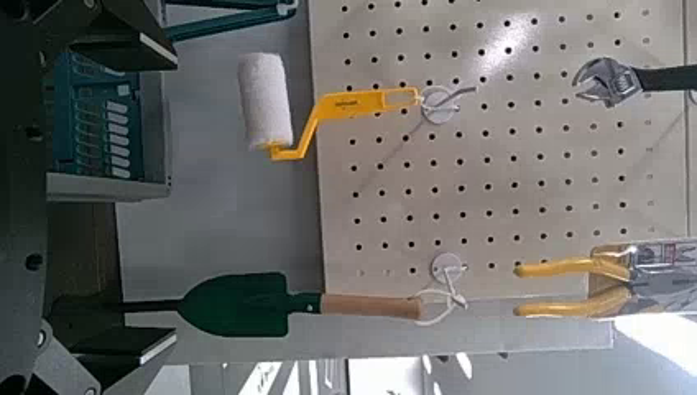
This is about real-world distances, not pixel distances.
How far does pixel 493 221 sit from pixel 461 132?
0.104m

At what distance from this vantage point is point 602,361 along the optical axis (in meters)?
0.943

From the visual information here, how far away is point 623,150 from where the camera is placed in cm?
38.3

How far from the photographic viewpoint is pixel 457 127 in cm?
38.7

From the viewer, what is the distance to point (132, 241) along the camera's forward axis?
44.0 cm

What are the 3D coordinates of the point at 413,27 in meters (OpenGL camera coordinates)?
(0.069, 0.188, -0.384)

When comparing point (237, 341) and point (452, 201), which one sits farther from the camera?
point (237, 341)

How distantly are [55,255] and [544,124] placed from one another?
538 millimetres

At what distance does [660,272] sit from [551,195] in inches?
4.69

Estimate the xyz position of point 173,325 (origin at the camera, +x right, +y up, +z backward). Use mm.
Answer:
(-220, -157, -441)

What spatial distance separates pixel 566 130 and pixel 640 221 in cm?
12.9

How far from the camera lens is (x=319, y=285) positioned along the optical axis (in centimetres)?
43.1

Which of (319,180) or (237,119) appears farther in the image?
(237,119)

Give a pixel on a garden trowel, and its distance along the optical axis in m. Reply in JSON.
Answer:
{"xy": [255, 303], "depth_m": 0.312}

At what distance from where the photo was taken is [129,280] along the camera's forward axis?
44.2 cm

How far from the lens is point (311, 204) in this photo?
16.78 inches

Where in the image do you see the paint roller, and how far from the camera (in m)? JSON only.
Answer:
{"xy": [263, 104], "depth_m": 0.302}

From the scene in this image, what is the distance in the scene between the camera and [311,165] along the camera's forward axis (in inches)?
16.69
